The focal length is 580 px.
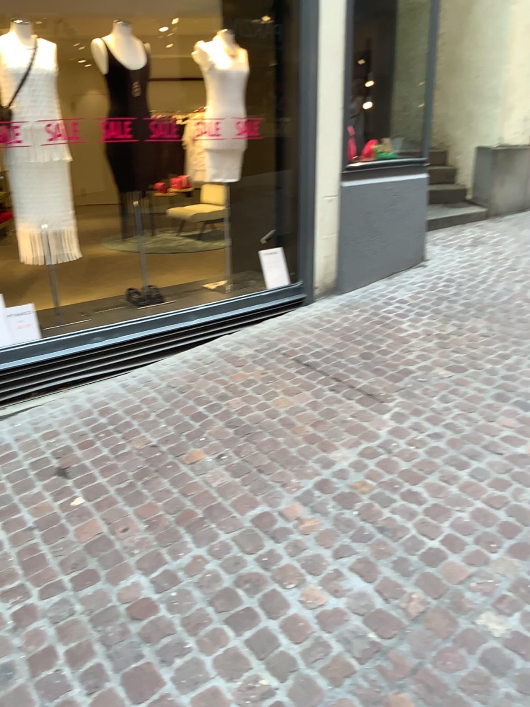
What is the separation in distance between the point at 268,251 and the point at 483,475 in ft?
8.57

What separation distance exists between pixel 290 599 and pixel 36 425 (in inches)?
70.2

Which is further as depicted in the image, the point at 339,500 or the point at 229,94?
the point at 229,94

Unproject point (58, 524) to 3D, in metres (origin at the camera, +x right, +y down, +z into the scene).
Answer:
(-0.84, 0.73, 2.38)

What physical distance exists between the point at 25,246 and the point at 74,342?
63cm

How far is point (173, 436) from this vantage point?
293cm

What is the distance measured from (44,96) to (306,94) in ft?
5.95

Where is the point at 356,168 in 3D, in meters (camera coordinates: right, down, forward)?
(0.76, -1.47, 4.84)

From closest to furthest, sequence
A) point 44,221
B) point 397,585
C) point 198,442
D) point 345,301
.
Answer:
point 397,585 < point 198,442 < point 44,221 < point 345,301

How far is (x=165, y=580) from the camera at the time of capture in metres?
2.06

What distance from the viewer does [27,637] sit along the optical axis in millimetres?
1886

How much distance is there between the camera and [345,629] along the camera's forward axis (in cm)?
183

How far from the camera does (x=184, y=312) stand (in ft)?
13.3

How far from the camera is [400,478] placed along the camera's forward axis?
98.2 inches

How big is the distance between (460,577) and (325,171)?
3117 mm

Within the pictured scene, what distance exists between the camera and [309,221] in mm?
4402

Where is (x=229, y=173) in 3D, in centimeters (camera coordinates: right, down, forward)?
(-25, -124, 423)

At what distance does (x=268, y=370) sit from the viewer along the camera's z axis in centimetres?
352

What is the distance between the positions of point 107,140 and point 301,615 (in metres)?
2.86

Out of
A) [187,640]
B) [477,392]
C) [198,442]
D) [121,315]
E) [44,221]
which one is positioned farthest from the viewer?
[121,315]

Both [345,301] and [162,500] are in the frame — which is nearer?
[162,500]

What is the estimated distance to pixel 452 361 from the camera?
3.44 metres
